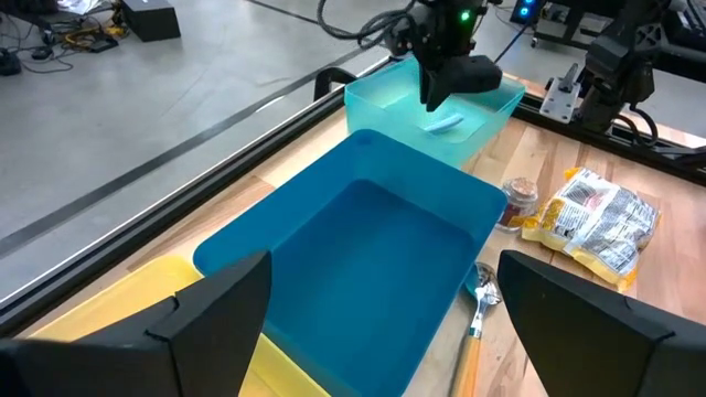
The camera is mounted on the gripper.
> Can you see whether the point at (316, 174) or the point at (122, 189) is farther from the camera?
The point at (122, 189)
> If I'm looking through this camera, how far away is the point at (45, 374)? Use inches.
1.4 inches
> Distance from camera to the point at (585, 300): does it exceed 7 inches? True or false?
False
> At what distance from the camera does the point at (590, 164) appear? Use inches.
21.6 inches
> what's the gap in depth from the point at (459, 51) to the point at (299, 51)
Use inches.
100.2 inches
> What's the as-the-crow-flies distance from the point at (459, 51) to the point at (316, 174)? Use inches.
9.1 inches
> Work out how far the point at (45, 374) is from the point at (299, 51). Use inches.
127.4 inches
